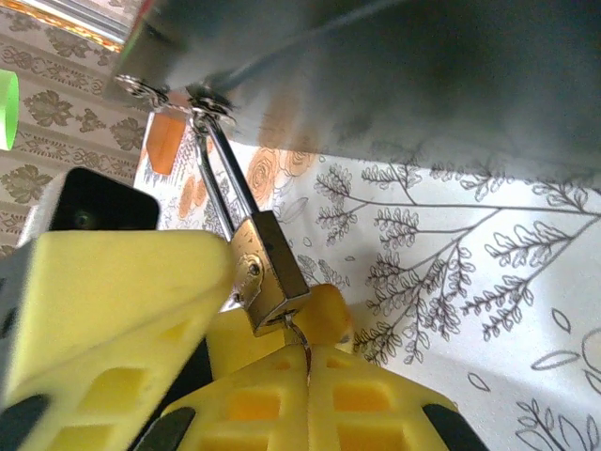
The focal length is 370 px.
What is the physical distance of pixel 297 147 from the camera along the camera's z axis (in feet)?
0.491

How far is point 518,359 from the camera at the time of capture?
0.080m

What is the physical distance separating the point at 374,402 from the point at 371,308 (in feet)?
0.159

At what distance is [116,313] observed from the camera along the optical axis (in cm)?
6.1

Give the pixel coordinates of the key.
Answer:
(302,341)

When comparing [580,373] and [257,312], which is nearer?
[580,373]

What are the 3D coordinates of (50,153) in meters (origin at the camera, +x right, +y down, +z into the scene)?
(-0.451, -0.128, 0.647)

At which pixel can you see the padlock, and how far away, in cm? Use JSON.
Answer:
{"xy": [268, 268], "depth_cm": 9.3}

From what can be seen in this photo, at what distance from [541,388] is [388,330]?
1.71 inches

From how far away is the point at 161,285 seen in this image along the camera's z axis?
6.5cm

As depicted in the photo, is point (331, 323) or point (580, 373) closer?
point (580, 373)

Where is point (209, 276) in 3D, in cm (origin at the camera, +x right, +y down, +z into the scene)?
(-1.7, 0.9, 6.8)

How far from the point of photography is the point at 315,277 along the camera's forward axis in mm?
148

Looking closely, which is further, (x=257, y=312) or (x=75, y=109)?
(x=75, y=109)

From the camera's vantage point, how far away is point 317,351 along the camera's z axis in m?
0.084

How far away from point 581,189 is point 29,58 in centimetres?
83.6

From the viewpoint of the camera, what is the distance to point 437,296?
10.0 centimetres

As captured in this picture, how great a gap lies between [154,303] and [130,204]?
0.111m

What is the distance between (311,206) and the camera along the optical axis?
161 mm
